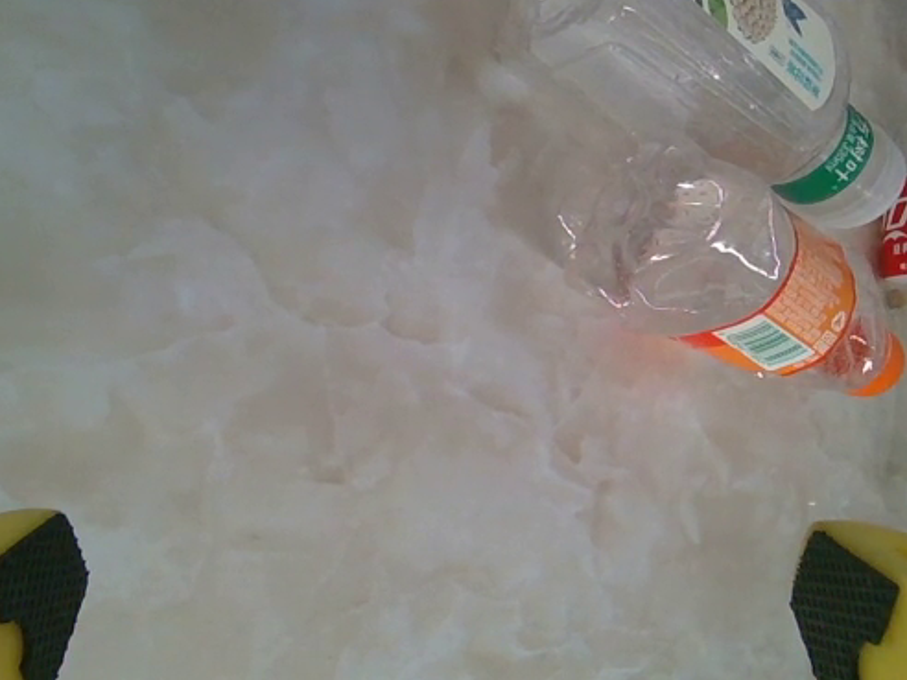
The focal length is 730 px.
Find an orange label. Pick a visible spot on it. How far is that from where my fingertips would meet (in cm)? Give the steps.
Where the fingertips would meet: at (436, 552), depth ≈ 9.4 cm
Orange label: at (797, 328), depth ≈ 21.6 cm
Forward = object depth − fingertip depth = 21.6 − 9.4 = 12.2 cm
Right of the fingertips ≈ 10.9 cm
Down from the fingertips ≈ -2.2 cm
Total distance = √(forward² + right² + down²) = √(12.2² + 10.9² + (-2.2)²) = 16.5 cm
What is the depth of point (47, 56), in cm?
16.4
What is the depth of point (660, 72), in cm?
20.4
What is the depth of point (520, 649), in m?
0.225
